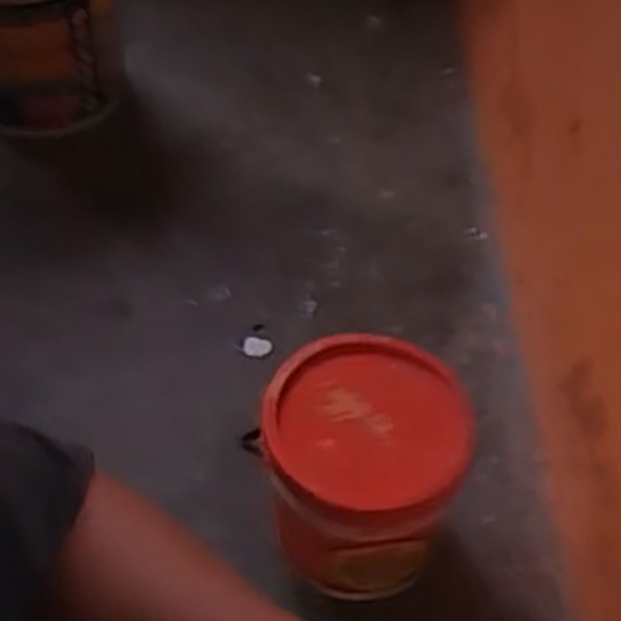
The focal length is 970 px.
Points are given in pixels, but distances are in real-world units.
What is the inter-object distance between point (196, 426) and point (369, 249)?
1.070 feet

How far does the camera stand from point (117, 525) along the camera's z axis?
1.368ft

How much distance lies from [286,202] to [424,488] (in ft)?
2.191

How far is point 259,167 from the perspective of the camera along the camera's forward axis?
151.7 centimetres

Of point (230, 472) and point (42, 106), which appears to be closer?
point (230, 472)

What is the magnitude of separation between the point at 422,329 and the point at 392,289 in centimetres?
6.8

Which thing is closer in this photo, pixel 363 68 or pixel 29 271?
pixel 29 271

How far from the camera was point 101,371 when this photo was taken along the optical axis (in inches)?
51.13

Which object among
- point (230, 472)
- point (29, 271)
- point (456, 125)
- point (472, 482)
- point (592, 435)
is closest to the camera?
point (592, 435)

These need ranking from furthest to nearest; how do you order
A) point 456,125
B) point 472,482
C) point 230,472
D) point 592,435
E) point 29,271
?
point 456,125 > point 29,271 > point 230,472 > point 472,482 > point 592,435

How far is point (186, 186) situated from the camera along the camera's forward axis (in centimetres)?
145.3

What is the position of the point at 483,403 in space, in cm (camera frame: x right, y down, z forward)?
(20.6, 11.0, 117.4)

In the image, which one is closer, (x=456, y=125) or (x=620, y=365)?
(x=620, y=365)

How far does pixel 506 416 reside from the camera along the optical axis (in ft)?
3.760

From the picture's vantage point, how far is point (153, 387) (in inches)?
50.44

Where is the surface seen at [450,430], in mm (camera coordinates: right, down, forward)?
(130, 112, 920)

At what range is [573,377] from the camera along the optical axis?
1035 millimetres

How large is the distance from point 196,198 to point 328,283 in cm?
28.7

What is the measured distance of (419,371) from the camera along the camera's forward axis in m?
0.965

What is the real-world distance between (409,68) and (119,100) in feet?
1.579

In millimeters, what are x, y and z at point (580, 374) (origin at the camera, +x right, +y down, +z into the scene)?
(277, 65, 1017)

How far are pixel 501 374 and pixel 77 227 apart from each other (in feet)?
2.134

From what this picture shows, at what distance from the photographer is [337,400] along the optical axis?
93.5 centimetres
